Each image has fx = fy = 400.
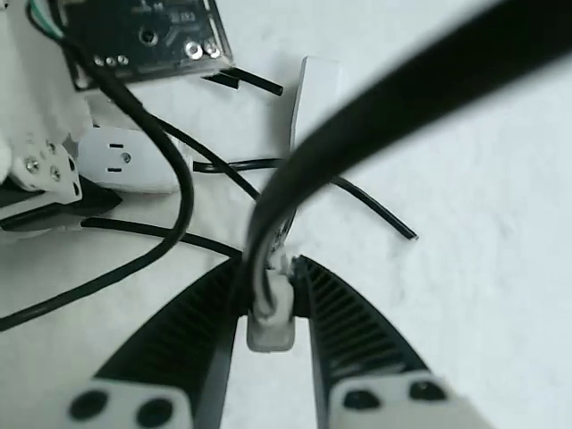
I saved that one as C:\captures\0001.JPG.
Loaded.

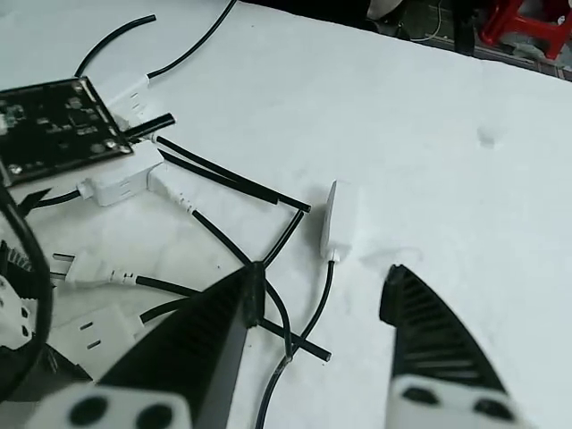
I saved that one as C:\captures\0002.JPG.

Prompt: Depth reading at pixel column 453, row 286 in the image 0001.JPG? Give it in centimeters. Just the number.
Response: 21.8

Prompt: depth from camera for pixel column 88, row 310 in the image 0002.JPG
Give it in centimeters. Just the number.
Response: 24.0

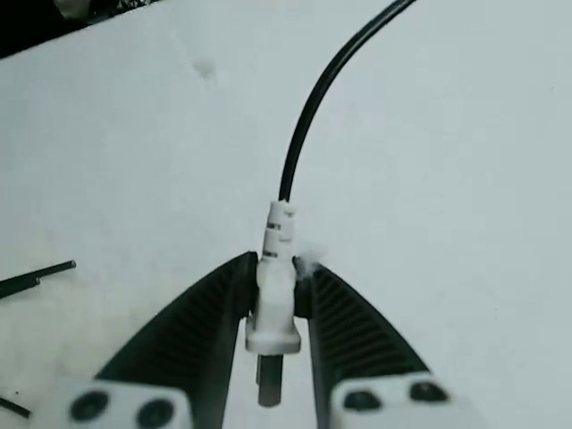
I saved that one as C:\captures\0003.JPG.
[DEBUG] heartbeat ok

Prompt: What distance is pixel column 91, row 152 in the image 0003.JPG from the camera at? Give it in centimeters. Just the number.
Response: 31.2

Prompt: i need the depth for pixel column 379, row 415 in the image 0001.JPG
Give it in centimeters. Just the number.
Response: 7.2

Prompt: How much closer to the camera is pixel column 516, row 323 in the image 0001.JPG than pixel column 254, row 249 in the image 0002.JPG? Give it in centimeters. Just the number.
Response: 5.6

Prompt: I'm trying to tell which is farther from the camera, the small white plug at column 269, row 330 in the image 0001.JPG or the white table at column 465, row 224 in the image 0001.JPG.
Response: white table

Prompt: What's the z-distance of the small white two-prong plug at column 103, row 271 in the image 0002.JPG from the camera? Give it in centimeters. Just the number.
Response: 24.6

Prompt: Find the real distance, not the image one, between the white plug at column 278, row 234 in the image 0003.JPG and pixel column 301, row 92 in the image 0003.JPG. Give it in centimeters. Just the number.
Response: 21.9

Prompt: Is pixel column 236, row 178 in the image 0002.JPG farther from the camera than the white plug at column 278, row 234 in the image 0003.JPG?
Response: Yes

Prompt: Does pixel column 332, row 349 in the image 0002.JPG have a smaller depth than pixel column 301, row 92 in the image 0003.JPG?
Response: Yes

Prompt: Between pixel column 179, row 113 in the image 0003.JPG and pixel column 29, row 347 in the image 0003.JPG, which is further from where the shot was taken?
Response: pixel column 179, row 113 in the image 0003.JPG

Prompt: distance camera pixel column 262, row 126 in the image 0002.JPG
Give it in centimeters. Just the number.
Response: 33.4

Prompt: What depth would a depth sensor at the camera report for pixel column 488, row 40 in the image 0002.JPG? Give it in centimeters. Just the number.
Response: 147.1

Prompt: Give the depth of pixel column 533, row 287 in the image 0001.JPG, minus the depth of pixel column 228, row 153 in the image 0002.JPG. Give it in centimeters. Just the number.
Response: -9.4

